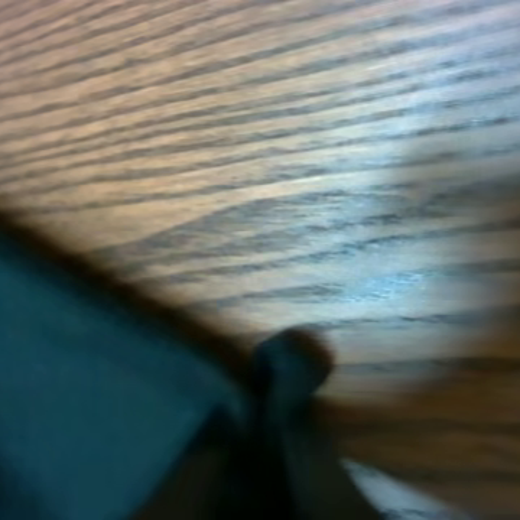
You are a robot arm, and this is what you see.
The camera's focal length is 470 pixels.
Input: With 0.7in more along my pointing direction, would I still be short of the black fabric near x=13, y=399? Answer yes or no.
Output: yes
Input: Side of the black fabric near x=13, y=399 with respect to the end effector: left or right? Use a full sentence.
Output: Relative to the end effector, the black fabric near x=13, y=399 falls on the left.
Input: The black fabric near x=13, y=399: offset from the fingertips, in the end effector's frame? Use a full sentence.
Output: In the end effector's own frame, reaching the black fabric near x=13, y=399 takes a move of 2.9in to the left, 1.0in down and 1.4in forward.
